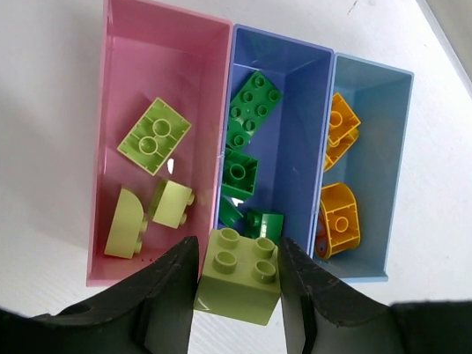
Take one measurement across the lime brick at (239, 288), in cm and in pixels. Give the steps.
Physical size ≈ 3.3 cm
Endpoints: (232, 318), (251, 239)
Apparent size = √((251 - 232)² + (318 - 239)²) = 81 px
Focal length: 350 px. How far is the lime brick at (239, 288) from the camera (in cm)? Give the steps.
Distance = focal length · physical size / apparent size = 350 · 3.3 / 81 = 14.3 cm
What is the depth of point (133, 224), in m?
0.242
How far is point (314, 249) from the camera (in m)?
0.310
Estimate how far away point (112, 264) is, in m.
0.229
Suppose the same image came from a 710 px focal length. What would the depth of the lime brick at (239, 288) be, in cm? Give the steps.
Distance = focal length · physical size / apparent size = 710 · 3.3 / 81 = 28.9 cm
